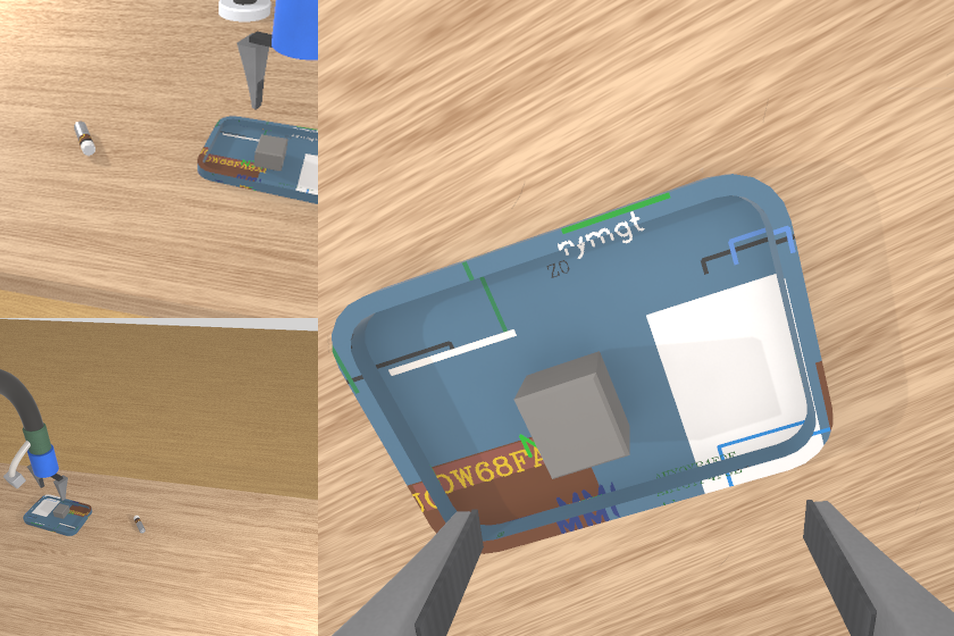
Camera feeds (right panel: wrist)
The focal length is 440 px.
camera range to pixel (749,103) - 13 cm
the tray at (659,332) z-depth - 15 cm
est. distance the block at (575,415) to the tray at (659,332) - 4 cm
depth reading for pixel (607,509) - 16 cm
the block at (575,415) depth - 14 cm
